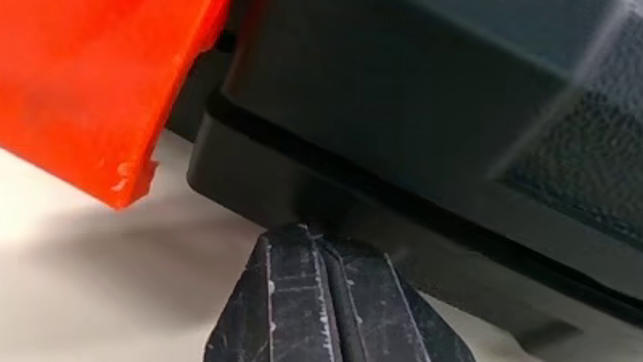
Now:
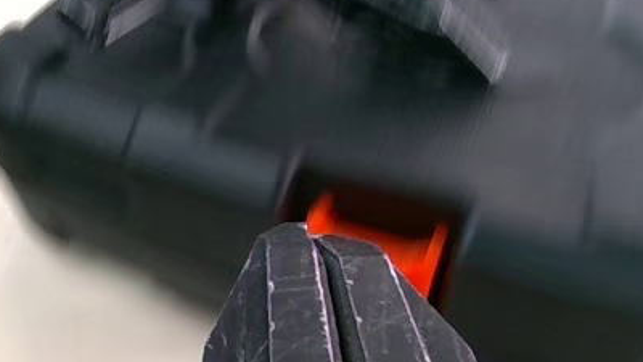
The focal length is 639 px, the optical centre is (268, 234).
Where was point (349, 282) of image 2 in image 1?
on the gripper
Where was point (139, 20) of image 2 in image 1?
out of view
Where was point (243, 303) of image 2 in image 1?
on the gripper
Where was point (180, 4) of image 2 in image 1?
out of view
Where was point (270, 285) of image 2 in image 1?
on the gripper
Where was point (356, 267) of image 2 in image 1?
on the gripper
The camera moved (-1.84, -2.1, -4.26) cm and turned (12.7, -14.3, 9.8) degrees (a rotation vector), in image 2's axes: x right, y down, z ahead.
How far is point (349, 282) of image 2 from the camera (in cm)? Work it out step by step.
Match in image 1: it moves with the camera, so can't triangulate
Estimated depth ≈ 7.5 cm
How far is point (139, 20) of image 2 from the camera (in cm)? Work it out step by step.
Match in image 1: out of view, so can't triangulate
Estimated depth ≈ 16.7 cm
